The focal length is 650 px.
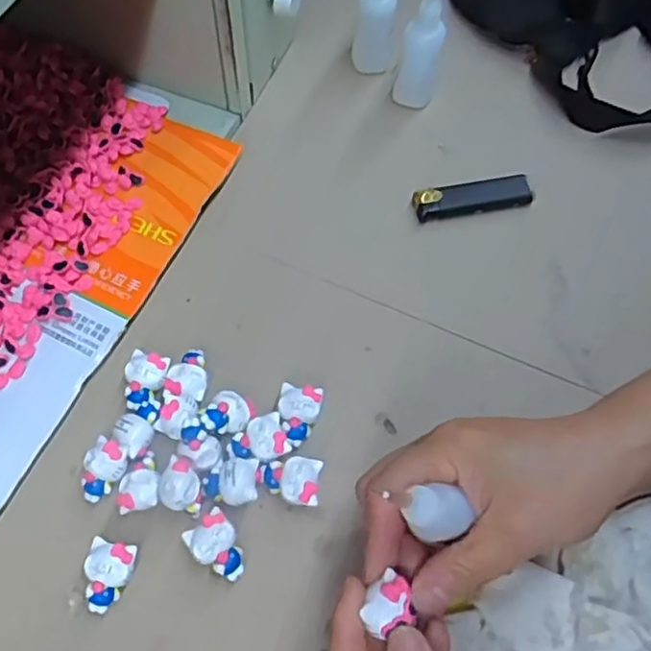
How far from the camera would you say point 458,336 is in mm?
428

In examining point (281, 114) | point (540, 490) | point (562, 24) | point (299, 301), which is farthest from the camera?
point (562, 24)

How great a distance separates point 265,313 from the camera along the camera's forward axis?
433 millimetres

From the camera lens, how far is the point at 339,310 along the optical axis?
434 millimetres

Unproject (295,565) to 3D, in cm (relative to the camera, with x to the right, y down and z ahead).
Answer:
(-1.8, 12.9, 35.8)

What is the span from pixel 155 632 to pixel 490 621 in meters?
0.170

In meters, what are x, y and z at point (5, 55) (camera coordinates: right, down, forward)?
(-0.252, -0.213, 0.477)

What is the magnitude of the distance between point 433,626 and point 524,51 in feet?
1.474

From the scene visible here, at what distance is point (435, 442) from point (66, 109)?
36.5 centimetres

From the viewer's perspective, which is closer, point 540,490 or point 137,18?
point 540,490

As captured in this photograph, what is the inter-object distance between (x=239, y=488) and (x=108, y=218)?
0.207 meters

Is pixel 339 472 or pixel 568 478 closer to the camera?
pixel 568 478

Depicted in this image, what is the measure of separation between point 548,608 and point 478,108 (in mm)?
367

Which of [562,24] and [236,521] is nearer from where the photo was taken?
[236,521]

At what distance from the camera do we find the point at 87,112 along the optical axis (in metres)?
0.471

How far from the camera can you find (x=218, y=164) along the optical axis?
1.513 ft

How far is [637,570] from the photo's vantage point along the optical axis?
354 mm

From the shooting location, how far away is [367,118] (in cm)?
52.2

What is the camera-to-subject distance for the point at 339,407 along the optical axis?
405 millimetres

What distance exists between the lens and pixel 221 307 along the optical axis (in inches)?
16.95

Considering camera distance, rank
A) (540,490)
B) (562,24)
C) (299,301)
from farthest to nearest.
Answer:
(562,24) > (299,301) > (540,490)

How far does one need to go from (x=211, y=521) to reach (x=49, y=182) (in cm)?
26.3

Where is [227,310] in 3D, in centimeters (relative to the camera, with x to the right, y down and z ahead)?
(-6.7, -1.0, 43.1)
